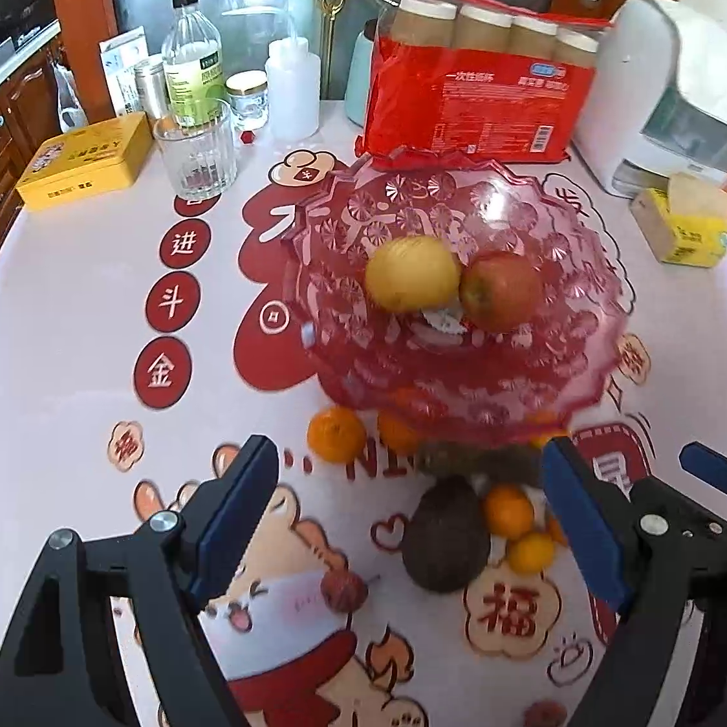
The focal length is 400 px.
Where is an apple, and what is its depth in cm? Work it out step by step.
Pixel: (502, 286)
Endpoints: (500, 251), (500, 332)
Size in the image = 332 - 251 = 81 px
Physical size ≈ 6.6 cm
Distance = focal length × physical size / size in the image = 400 × 6.6 / 81 = 32.6 cm
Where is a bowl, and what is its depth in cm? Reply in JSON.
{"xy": [451, 379], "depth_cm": 29.8}
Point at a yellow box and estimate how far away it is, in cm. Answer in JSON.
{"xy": [685, 221], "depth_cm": 40.9}
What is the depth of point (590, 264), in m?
0.33
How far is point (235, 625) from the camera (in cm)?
20.4
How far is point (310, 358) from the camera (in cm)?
30.7
